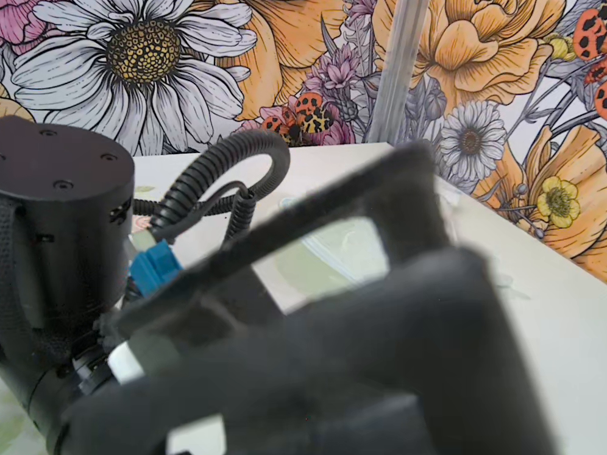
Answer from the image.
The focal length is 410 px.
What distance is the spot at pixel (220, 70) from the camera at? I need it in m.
0.628 metres.
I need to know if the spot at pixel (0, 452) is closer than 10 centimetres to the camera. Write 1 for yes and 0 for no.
0
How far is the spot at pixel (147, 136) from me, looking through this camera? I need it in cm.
62.2 centimetres.
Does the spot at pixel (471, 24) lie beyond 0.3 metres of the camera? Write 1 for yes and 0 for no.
1
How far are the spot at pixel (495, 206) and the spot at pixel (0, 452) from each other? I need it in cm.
64.1 centimetres.
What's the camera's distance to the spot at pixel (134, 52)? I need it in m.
0.563 metres.
